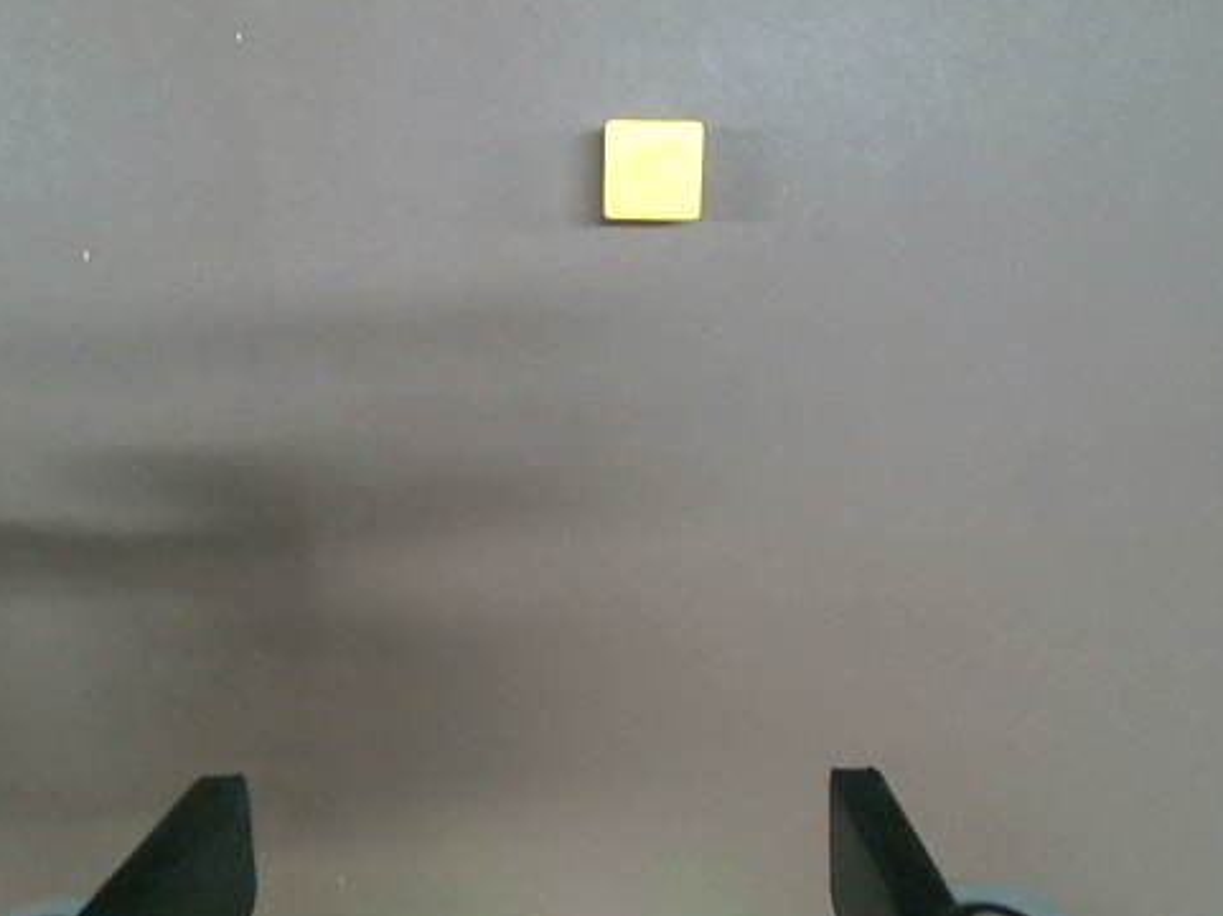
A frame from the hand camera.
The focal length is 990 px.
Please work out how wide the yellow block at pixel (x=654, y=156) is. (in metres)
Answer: Approximately 0.049m.
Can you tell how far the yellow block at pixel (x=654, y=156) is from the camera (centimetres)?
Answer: The depth is 51.1cm.
